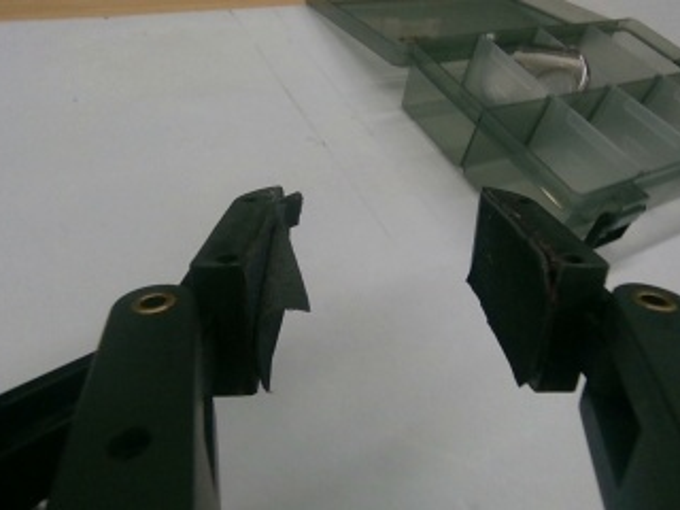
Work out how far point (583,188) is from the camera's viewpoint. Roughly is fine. about 9 inches
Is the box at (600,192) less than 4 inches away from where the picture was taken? no
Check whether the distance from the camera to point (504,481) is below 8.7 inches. yes
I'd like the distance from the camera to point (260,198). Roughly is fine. about 4 inches
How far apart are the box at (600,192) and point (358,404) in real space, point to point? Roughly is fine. about 5 inches
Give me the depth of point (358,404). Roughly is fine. about 6 inches
